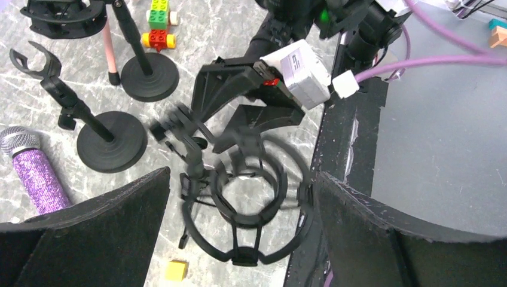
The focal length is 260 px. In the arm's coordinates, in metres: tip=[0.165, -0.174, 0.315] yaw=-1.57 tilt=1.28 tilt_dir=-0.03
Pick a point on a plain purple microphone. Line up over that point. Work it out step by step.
Plain purple microphone: at (20, 143)
Going straight down, the gripper lands at: (233, 225)
Error right in the picture ≈ -0.341 m
Error up in the picture ≈ 0.113 m
Picture right, in the arm's axes = (cos(yaw), sin(yaw)) = (cos(-1.57), sin(-1.57)) = (0.001, -1.000)
Picture up, in the arm's axes = (-sin(yaw), cos(yaw)) = (1.000, 0.001)
Move = error right × picture right + error up × picture up = -0.341 × (0.001, -1.000) + 0.113 × (1.000, 0.001) = (0.113, 0.341) m
New position = tip + move = (0.165, -0.174) + (0.113, 0.341) = (0.278, 0.167) m
Distance to move = √(0.113² + 0.341²) = 0.359 m
Already lined up (within 0.02 m)? 0.359 ≥ 0.02, so no
